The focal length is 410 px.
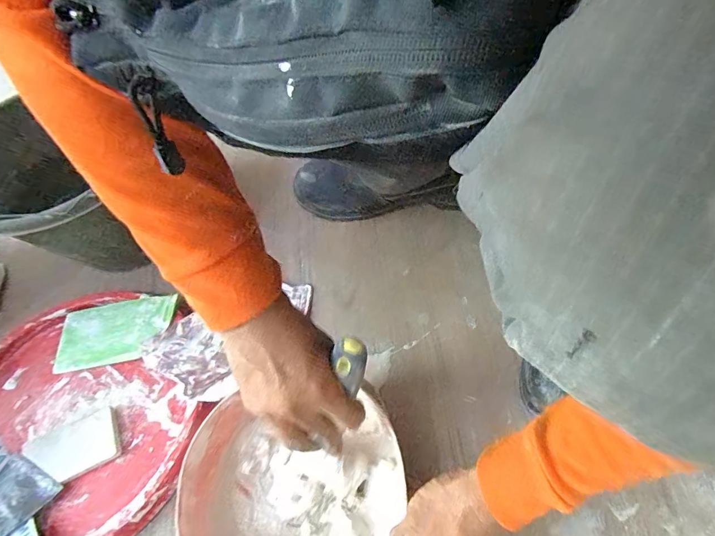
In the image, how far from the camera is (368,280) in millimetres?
556

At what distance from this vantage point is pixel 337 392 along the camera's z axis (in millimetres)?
332

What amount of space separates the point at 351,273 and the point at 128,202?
12.67 inches

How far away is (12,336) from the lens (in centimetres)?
55.9

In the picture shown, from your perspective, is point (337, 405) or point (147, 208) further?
point (337, 405)

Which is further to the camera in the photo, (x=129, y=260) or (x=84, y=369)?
(x=129, y=260)

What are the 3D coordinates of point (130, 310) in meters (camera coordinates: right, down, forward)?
(-0.282, 0.054, 0.549)

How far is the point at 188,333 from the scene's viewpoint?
518mm

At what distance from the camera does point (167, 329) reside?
526mm

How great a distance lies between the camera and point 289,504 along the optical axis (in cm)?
39.8

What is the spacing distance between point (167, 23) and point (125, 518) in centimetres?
44.5

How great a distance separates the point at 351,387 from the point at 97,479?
1.042ft

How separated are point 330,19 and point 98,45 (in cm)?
14.1

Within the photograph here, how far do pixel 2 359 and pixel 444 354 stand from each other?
0.541 meters

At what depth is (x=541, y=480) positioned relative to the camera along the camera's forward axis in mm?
260

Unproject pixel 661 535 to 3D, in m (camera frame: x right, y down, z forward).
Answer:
(0.288, 0.253, 0.358)

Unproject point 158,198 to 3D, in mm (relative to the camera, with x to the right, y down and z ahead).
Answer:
(-126, -44, 278)

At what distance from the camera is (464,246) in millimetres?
561

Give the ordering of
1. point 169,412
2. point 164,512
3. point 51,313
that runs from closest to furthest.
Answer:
1. point 164,512
2. point 169,412
3. point 51,313

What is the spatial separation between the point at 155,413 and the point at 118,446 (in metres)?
0.045

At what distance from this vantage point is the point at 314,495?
403mm

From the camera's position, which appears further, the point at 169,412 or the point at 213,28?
the point at 169,412

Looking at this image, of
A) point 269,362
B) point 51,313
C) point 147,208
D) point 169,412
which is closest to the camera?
point 147,208
